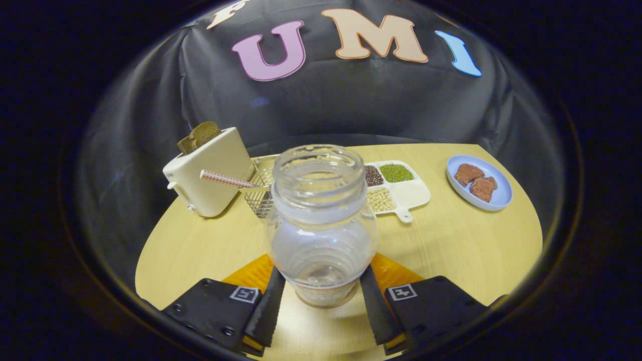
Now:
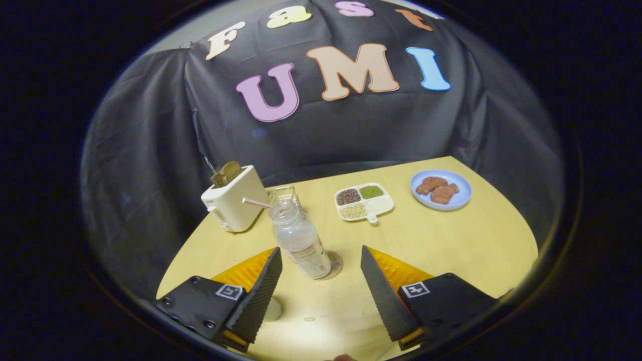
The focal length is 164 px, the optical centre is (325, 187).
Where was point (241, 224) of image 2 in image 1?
[211, 207]
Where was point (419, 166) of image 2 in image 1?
[447, 149]
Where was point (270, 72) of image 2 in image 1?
[274, 30]
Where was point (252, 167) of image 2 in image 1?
[233, 130]
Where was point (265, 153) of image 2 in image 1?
[257, 116]
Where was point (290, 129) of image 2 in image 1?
[291, 89]
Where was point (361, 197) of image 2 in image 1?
[384, 179]
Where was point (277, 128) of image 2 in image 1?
[274, 88]
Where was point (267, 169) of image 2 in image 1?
[258, 136]
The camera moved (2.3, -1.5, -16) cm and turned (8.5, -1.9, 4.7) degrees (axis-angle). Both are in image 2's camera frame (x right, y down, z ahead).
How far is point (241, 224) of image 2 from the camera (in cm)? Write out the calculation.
Same point in image 1: (211, 207)
Lens distortion: too large to triangulate
Depth ~ 45.4 cm
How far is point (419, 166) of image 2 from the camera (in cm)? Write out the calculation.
Same point in image 1: (447, 149)
Lens distortion: too large to triangulate
Depth ~ 58.0 cm
